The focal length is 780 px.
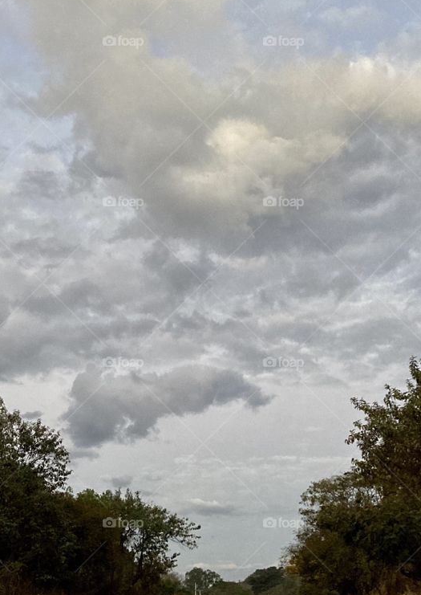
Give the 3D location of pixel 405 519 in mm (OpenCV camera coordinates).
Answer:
(8169, 9297, 32191)

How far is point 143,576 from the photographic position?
43143mm

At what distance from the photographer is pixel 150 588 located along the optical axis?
44.7 m

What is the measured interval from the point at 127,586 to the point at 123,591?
101cm

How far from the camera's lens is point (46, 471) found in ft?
88.4

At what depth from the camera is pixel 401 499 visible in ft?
103

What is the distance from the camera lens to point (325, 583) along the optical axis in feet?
194

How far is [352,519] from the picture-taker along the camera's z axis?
1404 inches

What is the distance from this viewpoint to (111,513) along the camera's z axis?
37181 mm

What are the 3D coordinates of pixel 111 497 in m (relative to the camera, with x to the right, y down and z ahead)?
(-5.28, 10.68, 41.70)

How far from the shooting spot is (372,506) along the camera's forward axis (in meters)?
35.5

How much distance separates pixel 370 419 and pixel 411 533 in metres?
7.52

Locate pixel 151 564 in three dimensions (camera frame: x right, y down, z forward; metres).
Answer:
(-3.28, 14.85, 43.20)

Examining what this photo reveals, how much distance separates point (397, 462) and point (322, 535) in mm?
32368

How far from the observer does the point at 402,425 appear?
25.8 meters

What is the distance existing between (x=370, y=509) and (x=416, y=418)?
10.9 metres
